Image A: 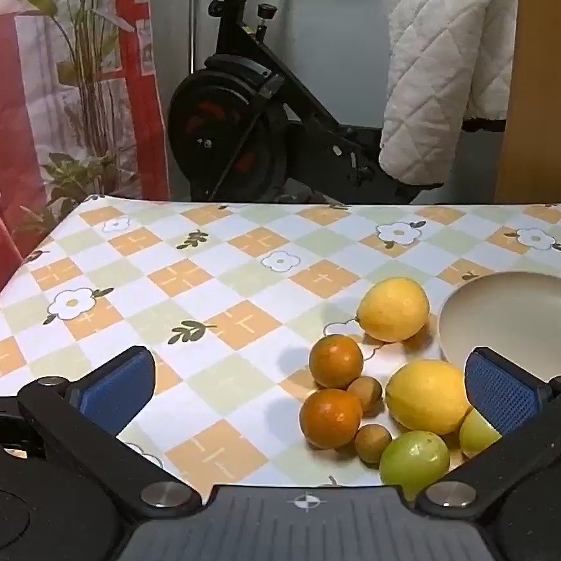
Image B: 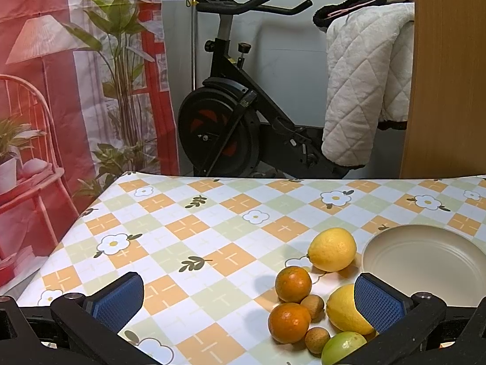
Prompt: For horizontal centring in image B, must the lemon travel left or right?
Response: left

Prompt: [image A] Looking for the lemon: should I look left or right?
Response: right

